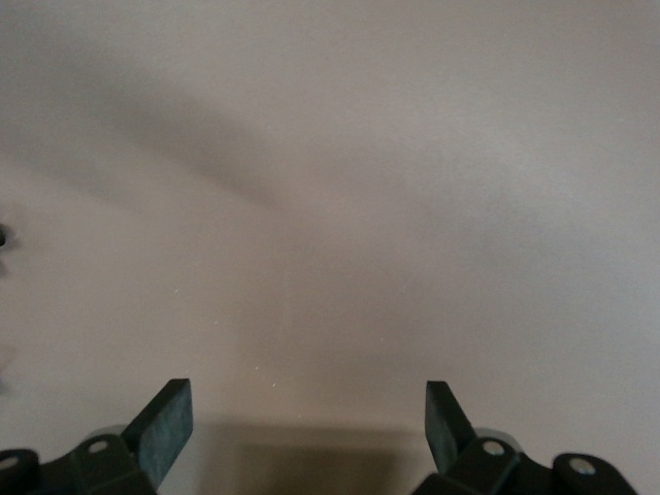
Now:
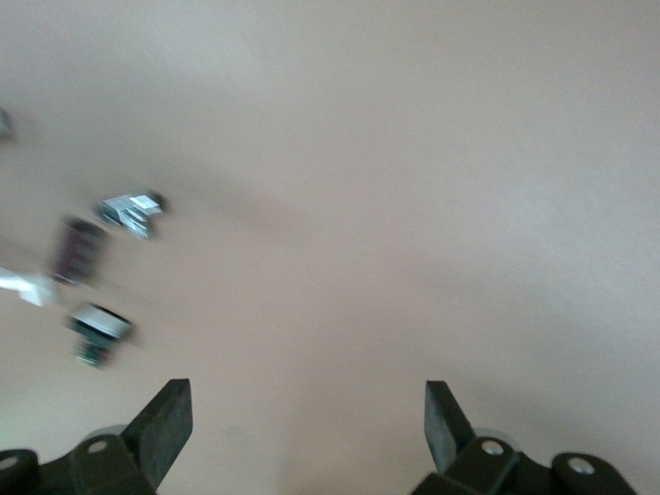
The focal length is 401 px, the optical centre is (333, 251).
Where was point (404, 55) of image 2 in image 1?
[325, 57]
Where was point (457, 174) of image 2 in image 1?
[386, 208]
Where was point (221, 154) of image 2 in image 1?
[80, 177]
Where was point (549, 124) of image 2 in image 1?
[494, 154]
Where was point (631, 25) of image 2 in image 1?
[597, 42]
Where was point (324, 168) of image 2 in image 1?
[223, 198]
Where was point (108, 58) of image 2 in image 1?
out of view
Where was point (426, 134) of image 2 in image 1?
[351, 161]
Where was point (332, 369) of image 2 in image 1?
[246, 407]
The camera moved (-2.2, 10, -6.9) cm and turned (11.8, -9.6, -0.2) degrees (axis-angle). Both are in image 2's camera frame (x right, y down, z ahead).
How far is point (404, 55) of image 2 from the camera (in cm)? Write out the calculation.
Match in image 1: (325, 57)
Lens distortion: small
With the camera's turn undone = (325, 57) rotated by (-11.8, 9.6, 0.2) degrees = (391, 150)
Disparity in y = 150 - 55 = 95 px
Pixels from centre = 150 - 251 = -101 px
Depth = (focal length × move down - pixels from centre × move ahead) / disparity = (401 × 10 - (-101) × (-6.9)) / 95 = (4010 - 696.9) / 95 = 3313.1 / 95 = 34.9 cm
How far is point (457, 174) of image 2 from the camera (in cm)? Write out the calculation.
Match in image 1: (386, 208)
Lens distortion: small
With the camera's turn undone = (386, 208) rotated by (-11.8, 9.6, 0.2) degrees = (457, 291)
Disparity in y = 291 - 174 = 117 px
Pixels from centre = 291 - 251 = 40 px
Depth = (focal length × move down - pixels from centre × move ahead) / disparity = (401 × 10 - 40 × (-6.9)) / 117 = (4010 - (-276)) / 117 = 4286 / 117 = 36.6 cm
